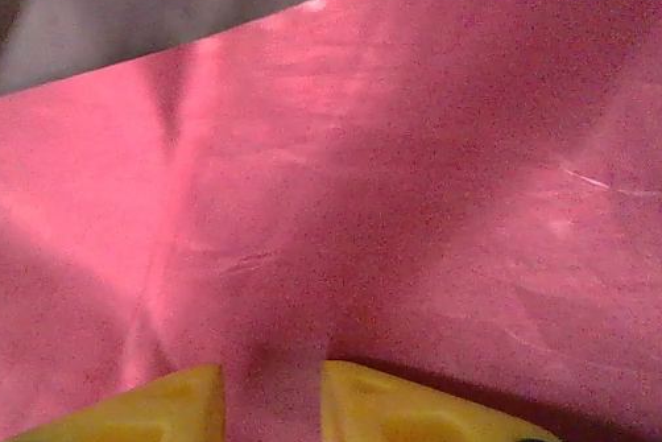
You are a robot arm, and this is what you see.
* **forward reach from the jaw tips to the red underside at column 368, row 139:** 0.8 cm
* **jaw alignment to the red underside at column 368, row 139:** 1.5 cm to the right; 4.5 cm up
